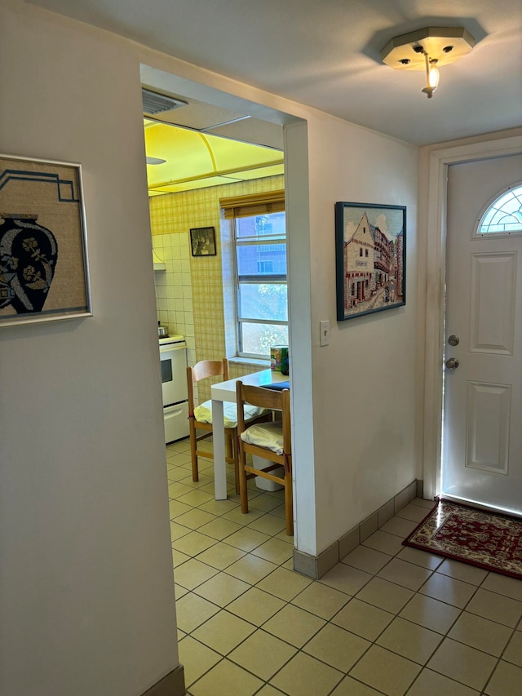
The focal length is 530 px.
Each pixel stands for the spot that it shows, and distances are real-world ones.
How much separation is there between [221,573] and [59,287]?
5.96 ft

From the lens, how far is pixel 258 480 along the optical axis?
3.76 m

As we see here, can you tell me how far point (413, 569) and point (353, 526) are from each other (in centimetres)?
36

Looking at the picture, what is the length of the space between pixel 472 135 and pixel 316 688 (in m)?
2.77

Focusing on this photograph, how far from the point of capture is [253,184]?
13.7ft

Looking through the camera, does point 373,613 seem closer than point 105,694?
No

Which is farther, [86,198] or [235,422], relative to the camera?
[235,422]

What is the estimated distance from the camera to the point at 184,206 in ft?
15.4

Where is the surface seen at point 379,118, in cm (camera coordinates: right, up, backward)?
(56, 108, -251)

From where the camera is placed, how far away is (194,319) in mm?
4789

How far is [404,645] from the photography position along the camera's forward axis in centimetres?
213

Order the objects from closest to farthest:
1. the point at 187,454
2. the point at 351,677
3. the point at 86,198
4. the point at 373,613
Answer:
the point at 86,198
the point at 351,677
the point at 373,613
the point at 187,454

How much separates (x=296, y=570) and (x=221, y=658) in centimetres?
67

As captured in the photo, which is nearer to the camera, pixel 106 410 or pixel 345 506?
pixel 106 410

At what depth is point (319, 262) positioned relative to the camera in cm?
243

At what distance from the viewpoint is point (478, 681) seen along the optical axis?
1939mm

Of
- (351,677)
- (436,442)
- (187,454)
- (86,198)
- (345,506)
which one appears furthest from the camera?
(187,454)

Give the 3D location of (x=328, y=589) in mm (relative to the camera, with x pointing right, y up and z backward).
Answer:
(317, -1138, -2516)

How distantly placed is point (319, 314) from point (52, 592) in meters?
1.54

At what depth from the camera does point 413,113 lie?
7.96ft

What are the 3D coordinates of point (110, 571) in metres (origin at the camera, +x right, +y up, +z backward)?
(-0.47, -0.69, -1.65)

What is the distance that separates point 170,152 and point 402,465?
2557 mm

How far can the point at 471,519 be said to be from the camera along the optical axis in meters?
3.12
